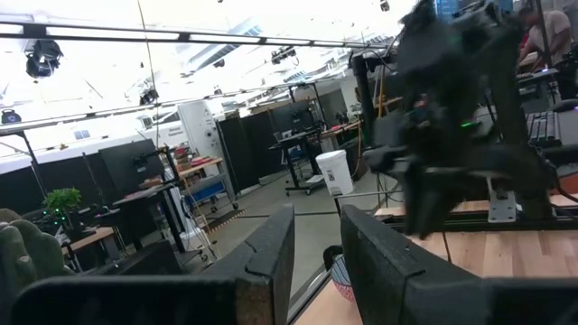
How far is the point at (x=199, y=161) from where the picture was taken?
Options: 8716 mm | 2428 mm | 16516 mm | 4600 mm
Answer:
4600 mm
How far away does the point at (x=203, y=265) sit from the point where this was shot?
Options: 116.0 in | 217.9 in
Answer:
116.0 in
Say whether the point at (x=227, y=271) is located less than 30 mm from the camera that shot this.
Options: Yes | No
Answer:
No
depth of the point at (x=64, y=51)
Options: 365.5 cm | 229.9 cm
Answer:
365.5 cm
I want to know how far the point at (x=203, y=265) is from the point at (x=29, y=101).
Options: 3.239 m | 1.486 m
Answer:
3.239 m
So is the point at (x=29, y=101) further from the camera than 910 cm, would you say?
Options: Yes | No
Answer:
No
